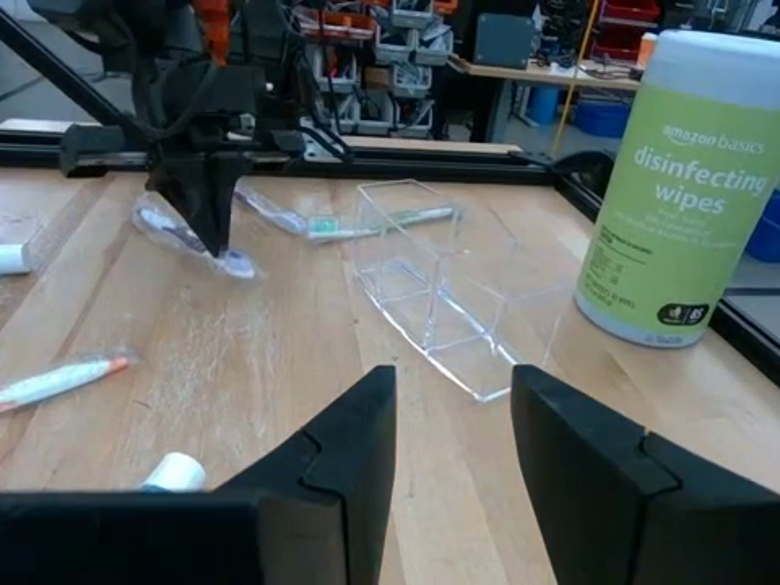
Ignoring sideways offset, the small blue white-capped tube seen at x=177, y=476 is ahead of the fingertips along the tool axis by 0.10 m.
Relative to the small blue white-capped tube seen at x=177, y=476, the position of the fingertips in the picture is higher.
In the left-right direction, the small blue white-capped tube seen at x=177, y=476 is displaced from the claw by 0.12 m left.
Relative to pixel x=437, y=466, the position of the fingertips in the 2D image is higher.
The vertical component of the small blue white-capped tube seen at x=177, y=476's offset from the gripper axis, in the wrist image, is 0.11 m down.
